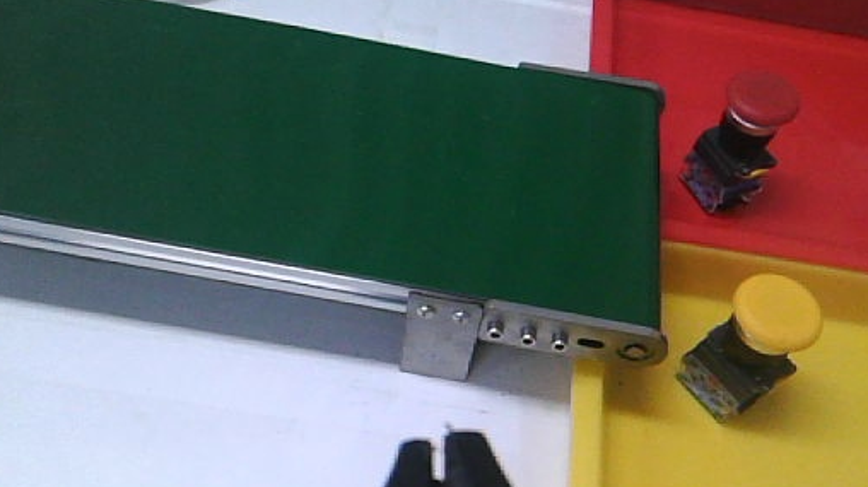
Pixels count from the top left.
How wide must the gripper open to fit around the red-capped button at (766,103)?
The span of the red-capped button at (766,103) from edge to edge is 4 cm.
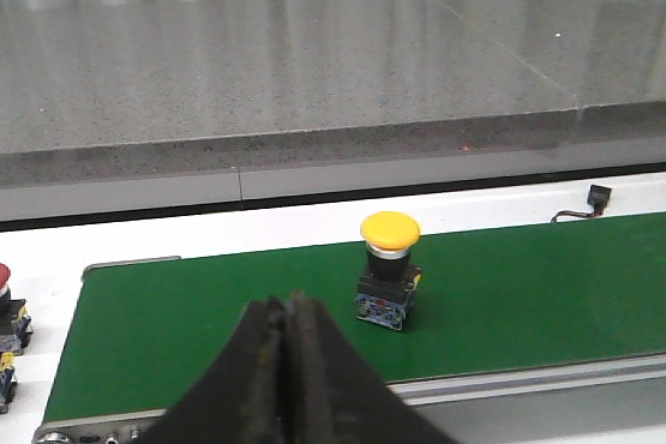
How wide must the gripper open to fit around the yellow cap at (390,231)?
The span of the yellow cap at (390,231) from edge to edge is 4 cm.
